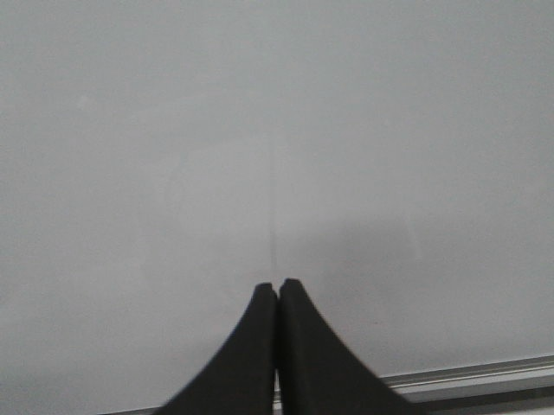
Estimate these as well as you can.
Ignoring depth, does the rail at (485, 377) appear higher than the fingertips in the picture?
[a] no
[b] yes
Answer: [a] no
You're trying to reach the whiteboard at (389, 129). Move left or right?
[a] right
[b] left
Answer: [a] right
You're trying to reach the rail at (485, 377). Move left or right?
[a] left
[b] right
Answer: [b] right
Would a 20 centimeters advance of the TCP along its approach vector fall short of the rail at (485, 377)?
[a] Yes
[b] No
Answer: [b] No
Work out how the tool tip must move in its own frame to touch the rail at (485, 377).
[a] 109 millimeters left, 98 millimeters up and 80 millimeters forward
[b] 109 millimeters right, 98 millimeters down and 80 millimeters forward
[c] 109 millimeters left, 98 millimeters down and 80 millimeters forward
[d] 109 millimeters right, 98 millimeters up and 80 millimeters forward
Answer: [b] 109 millimeters right, 98 millimeters down and 80 millimeters forward
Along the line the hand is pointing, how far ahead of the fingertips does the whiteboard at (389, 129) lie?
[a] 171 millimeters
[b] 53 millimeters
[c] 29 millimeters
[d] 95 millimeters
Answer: [d] 95 millimeters
